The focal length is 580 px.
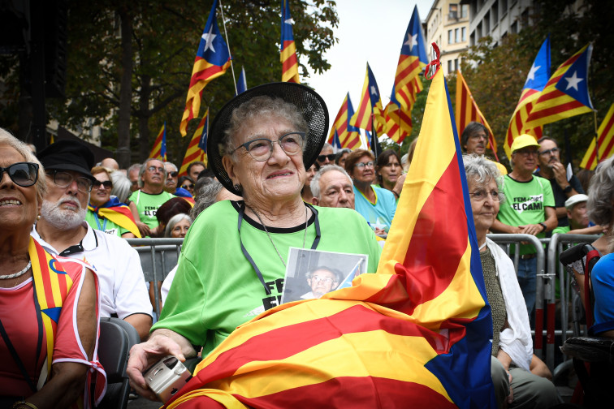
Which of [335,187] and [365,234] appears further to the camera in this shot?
[335,187]

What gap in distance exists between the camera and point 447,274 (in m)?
2.21

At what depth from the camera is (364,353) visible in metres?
1.95

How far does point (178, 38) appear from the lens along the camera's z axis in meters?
15.5

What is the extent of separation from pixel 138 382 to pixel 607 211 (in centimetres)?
282

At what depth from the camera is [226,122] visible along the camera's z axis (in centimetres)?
297

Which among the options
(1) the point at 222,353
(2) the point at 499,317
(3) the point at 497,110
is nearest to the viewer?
(1) the point at 222,353

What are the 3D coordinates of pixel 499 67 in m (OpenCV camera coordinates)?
(10.07, -7.17, 30.42)

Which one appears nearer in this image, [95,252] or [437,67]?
[437,67]

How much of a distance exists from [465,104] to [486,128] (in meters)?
1.17

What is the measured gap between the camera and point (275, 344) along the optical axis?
2.03m

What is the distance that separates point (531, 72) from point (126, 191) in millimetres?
6163

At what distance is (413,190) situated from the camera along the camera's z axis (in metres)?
2.39

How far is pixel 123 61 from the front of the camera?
13.9m

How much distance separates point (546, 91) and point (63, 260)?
7314 mm

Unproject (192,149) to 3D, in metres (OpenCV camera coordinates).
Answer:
(-2.29, -1.09, 11.58)

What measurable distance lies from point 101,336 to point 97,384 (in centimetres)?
30

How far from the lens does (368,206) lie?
235 inches

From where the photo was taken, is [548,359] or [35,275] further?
[548,359]

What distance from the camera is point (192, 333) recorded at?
99.7 inches

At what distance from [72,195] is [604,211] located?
3.39 m

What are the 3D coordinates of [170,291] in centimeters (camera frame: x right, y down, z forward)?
(-63, 40, 266)

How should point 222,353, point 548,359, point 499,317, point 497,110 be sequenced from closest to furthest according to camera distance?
point 222,353 → point 499,317 → point 548,359 → point 497,110
